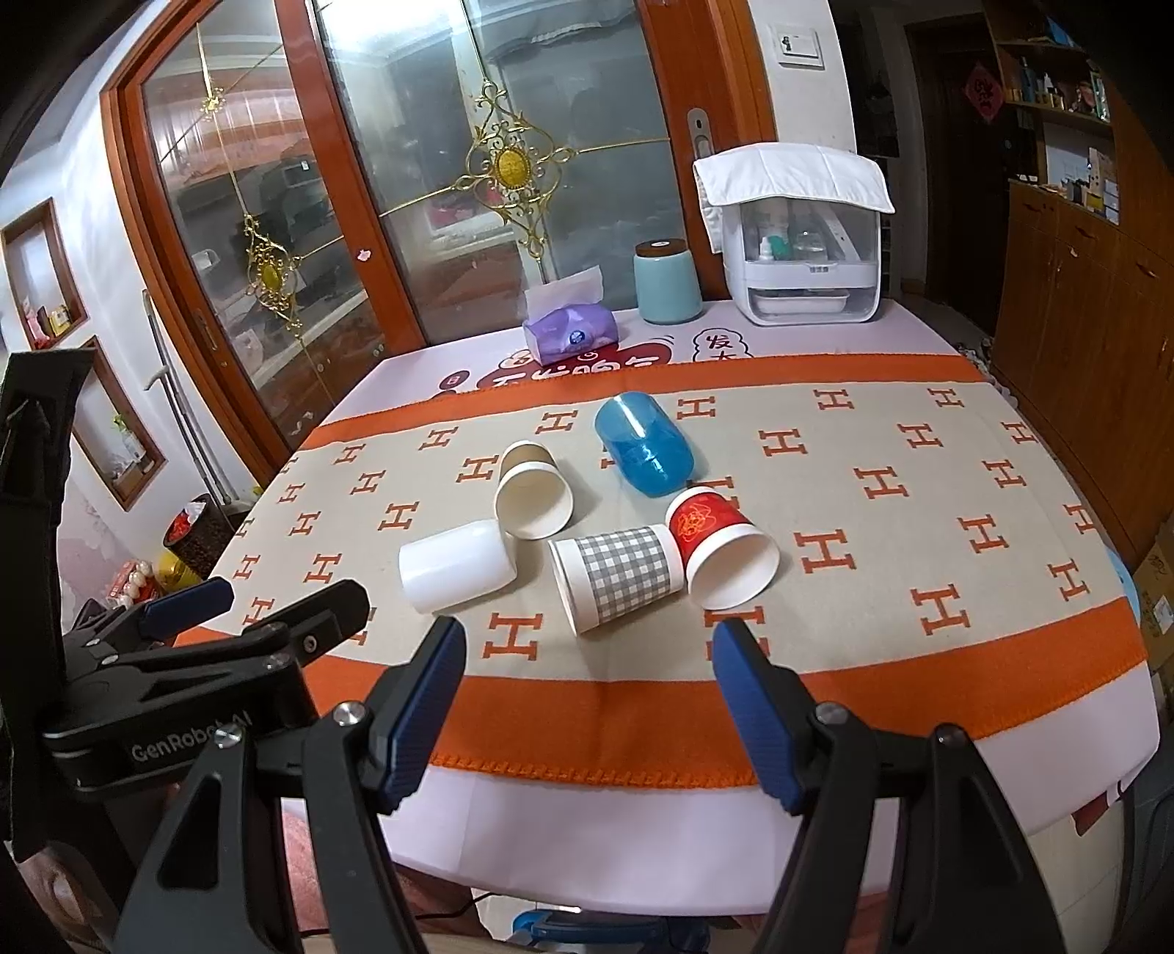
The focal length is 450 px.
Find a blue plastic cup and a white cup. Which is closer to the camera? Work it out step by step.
Blue plastic cup: pixel (646, 445), depth ≈ 40.6 cm
White cup: pixel (458, 564), depth ≈ 35.0 cm
Depths: 35.0 < 40.6
Closer: white cup
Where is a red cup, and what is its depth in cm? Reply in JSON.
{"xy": [731, 561], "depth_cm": 31.1}
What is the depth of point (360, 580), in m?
0.427
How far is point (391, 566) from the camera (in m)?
0.433
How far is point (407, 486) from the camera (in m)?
0.529
